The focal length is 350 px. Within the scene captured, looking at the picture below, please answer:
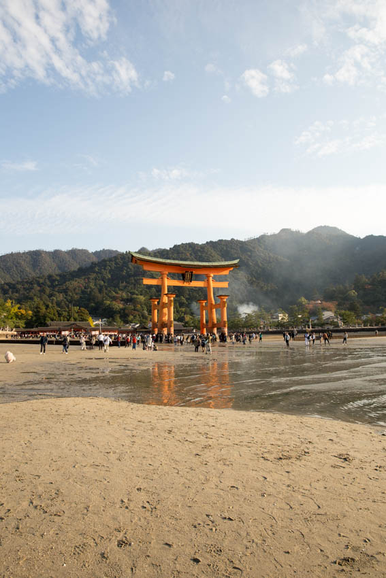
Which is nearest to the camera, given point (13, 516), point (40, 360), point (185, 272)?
point (13, 516)

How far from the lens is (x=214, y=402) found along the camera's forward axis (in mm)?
6926

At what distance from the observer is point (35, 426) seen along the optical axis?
472 cm

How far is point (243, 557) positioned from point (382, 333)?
53000 millimetres

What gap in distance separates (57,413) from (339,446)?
13.5 feet

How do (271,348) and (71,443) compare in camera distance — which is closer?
(71,443)

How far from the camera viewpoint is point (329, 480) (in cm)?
312

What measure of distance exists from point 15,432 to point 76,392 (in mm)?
3762

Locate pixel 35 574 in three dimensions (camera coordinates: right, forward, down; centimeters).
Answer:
(-86, 190, 156)

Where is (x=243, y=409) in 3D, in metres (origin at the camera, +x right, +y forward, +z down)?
(0.92, 6.32, 2.19)

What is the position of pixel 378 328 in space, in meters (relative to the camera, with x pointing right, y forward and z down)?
(26.96, 50.53, 5.80)

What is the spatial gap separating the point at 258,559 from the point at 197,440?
89.7 inches

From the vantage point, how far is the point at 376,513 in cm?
256

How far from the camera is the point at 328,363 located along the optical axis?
48.7 feet

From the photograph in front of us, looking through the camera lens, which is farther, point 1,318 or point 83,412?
point 1,318

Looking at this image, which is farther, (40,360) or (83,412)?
(40,360)

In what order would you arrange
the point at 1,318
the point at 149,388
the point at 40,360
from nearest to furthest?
the point at 149,388 < the point at 40,360 < the point at 1,318

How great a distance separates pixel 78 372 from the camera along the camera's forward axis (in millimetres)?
11945

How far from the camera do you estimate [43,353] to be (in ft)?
68.1

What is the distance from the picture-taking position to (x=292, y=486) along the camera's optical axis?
2988 mm

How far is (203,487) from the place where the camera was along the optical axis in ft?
9.63

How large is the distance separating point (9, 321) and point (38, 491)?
2990 inches

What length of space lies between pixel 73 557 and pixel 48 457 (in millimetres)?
1693
